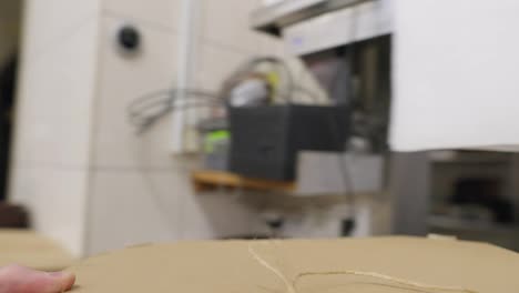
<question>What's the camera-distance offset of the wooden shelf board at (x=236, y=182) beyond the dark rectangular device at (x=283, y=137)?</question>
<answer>The depth of the wooden shelf board at (x=236, y=182) minus the depth of the dark rectangular device at (x=283, y=137) comes out to 8.3 inches.</answer>
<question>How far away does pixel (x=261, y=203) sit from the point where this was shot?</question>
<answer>Relative to the camera, pixel (x=261, y=203) sits at a depth of 70.5 inches.</answer>
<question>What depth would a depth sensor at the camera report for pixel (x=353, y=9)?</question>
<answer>The depth of pixel (x=353, y=9) is 38.9 inches.</answer>
